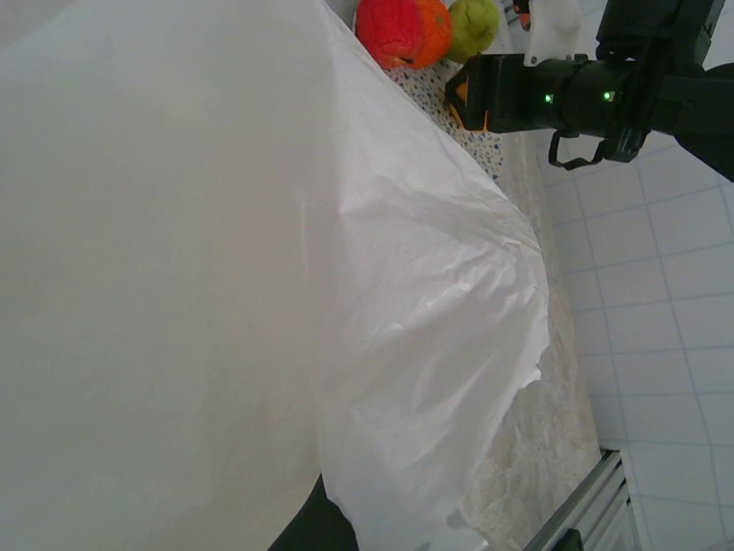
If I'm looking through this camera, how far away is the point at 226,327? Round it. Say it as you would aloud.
twenty-seven centimetres

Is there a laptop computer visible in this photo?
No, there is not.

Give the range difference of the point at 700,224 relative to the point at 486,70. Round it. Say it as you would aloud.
twenty centimetres

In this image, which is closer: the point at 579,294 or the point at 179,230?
the point at 179,230

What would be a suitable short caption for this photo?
Robot workspace partly hidden by white sheeting

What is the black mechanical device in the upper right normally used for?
Gripping and moving objects

